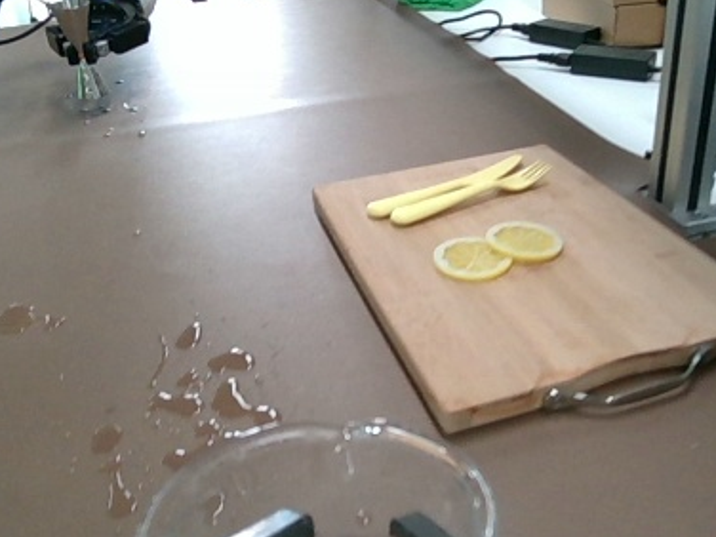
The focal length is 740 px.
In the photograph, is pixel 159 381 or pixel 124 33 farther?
pixel 124 33

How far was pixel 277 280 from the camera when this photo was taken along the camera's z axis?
22.79 inches

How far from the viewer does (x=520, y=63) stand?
1044 millimetres

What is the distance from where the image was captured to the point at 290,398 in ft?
1.497

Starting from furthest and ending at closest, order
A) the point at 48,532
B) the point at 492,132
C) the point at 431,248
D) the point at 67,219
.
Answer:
the point at 492,132 > the point at 67,219 > the point at 431,248 > the point at 48,532

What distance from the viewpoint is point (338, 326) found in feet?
1.697

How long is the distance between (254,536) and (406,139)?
69.5cm

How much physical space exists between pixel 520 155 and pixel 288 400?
0.356 meters

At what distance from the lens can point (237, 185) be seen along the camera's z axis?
2.438 feet

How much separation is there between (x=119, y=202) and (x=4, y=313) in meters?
0.187

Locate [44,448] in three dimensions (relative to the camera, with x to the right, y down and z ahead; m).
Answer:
(-0.181, 0.104, 0.441)

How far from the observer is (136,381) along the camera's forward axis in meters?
0.487

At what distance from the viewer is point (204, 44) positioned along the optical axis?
126.6 centimetres

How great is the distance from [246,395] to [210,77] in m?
0.733

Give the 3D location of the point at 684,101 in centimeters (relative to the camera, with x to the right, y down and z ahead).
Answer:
(25.2, -12.9, 54.9)

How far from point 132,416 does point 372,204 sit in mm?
261

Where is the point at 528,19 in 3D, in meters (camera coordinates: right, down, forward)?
(0.302, -0.440, 1.276)

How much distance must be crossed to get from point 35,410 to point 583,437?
0.333m

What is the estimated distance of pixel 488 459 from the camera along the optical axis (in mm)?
397

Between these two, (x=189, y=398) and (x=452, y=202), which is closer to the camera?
(x=189, y=398)

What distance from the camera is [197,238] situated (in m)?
0.652

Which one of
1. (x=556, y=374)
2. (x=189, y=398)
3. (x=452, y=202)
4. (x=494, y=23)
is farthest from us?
(x=494, y=23)

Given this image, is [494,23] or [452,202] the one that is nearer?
[452,202]
